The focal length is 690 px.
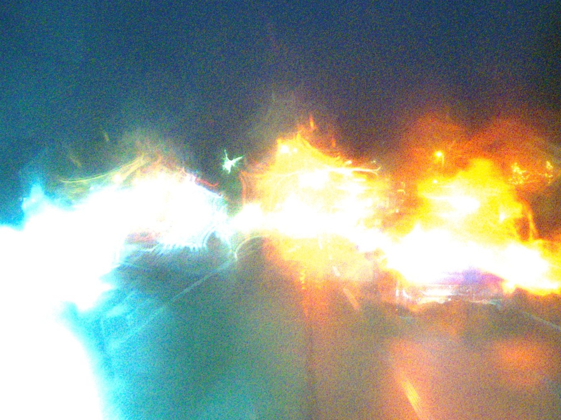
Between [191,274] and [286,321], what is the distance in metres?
7.23

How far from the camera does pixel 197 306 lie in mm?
11053

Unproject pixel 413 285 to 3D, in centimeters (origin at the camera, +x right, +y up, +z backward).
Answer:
(179, -97, -929)

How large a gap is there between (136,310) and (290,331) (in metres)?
2.93

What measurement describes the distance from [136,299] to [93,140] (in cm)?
4926

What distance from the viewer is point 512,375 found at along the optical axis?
21.7 ft

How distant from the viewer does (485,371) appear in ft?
22.3

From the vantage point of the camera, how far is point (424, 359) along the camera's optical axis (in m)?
7.37

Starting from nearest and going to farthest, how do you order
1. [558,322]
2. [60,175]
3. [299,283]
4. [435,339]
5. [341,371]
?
[341,371] → [435,339] → [558,322] → [299,283] → [60,175]

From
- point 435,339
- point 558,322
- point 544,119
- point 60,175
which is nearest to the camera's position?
point 435,339

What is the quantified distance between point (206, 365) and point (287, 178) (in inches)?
2257

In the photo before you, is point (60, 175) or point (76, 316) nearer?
point (76, 316)

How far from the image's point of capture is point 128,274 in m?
14.3

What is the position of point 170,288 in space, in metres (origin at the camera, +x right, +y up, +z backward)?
(-2.14, -1.46, -13.58)

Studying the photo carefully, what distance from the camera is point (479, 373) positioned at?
6691 millimetres

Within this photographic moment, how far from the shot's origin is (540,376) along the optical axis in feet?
21.5

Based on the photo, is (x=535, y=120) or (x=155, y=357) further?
(x=535, y=120)

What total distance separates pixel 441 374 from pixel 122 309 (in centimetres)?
554

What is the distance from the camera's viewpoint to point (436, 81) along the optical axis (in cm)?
2738

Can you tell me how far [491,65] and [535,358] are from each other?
70.1 ft

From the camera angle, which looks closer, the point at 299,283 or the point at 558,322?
the point at 558,322

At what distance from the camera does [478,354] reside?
294 inches

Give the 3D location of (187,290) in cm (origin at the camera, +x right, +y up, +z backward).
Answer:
(-179, -148, -1354)
